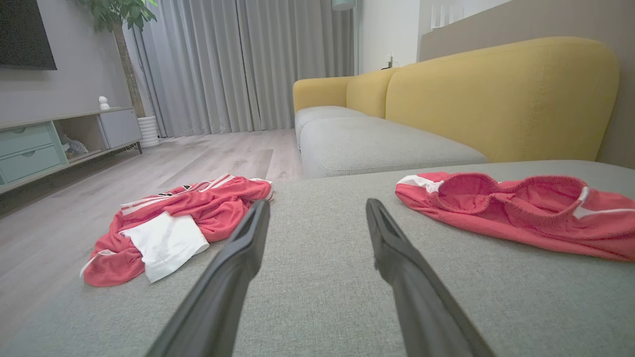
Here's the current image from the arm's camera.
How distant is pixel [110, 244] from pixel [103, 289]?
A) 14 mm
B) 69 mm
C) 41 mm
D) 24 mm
B) 69 mm
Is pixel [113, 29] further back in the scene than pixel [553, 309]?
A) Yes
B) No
A) Yes
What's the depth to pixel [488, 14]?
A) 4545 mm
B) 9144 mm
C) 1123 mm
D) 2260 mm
C) 1123 mm
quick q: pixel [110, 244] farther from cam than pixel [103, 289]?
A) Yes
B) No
A) Yes
